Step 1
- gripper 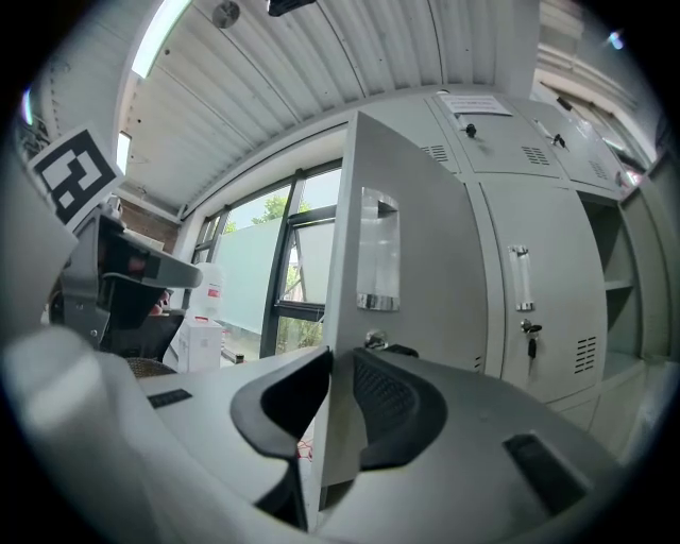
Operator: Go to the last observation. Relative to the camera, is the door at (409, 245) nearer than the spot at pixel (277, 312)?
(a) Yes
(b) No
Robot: (a) Yes
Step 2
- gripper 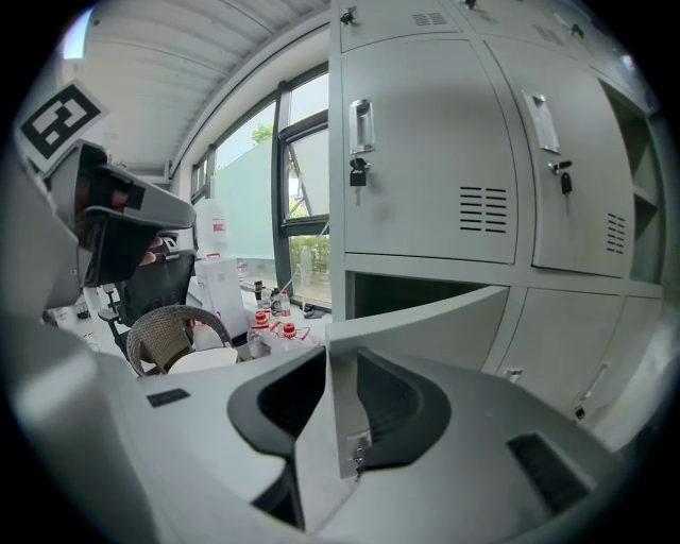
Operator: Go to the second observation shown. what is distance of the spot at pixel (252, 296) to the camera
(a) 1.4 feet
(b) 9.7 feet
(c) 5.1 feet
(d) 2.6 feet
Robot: (c) 5.1 feet
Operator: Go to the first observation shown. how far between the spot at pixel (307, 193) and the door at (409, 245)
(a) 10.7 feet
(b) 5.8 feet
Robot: (b) 5.8 feet
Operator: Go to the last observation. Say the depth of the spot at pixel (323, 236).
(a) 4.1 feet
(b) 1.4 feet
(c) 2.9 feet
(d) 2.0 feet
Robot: (a) 4.1 feet
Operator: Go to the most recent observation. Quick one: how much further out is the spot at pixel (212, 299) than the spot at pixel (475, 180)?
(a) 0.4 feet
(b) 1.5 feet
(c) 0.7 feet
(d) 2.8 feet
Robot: (d) 2.8 feet
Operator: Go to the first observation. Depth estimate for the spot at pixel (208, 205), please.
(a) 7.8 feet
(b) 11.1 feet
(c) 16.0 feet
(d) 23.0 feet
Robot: (a) 7.8 feet
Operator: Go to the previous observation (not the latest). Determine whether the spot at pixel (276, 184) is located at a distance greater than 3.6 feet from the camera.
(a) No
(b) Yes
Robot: (b) Yes
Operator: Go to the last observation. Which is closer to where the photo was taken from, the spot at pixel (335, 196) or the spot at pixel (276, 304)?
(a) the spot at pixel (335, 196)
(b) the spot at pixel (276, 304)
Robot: (a) the spot at pixel (335, 196)
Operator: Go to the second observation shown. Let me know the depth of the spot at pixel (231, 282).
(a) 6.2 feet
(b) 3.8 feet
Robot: (b) 3.8 feet
